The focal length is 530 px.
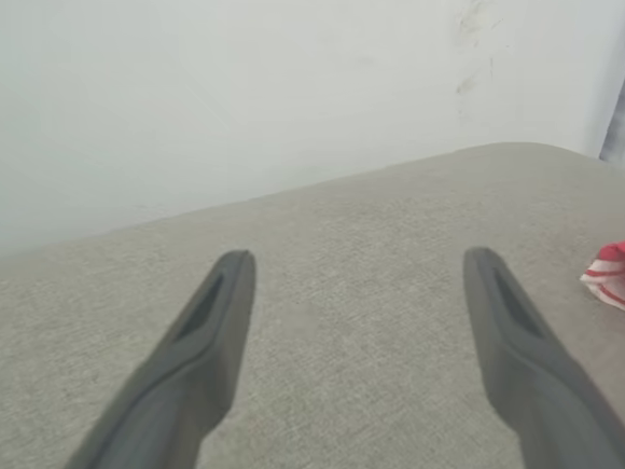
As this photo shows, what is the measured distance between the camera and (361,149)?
695 millimetres

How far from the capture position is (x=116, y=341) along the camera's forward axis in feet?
0.878

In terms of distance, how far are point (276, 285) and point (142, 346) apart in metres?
0.080

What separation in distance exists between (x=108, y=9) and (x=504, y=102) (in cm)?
60.1

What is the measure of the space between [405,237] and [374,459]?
0.612ft

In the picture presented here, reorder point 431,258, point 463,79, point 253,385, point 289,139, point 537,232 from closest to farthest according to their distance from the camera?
1. point 253,385
2. point 431,258
3. point 537,232
4. point 289,139
5. point 463,79

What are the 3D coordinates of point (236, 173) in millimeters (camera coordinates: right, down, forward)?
(-83, -70, 609)

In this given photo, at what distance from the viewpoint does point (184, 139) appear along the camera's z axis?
558 millimetres

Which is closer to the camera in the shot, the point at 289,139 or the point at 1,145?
the point at 1,145

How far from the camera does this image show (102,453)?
0.229ft

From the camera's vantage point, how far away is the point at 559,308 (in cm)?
29.4

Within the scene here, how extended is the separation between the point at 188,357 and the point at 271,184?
0.565 m

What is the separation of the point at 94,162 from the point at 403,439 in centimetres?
41.3

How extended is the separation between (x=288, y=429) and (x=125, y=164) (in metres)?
0.388

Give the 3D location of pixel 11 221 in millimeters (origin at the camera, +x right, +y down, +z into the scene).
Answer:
(-264, -12, 500)

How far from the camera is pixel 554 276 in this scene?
0.325 metres

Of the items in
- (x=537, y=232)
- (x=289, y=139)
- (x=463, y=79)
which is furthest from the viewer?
(x=463, y=79)

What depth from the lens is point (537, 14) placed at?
77.0 cm

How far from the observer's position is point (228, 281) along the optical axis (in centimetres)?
9.7

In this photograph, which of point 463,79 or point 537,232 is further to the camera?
point 463,79

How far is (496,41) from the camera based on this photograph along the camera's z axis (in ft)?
2.455

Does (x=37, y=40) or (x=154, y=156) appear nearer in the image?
(x=37, y=40)

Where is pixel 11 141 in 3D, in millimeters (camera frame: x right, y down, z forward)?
(-251, -79, 474)
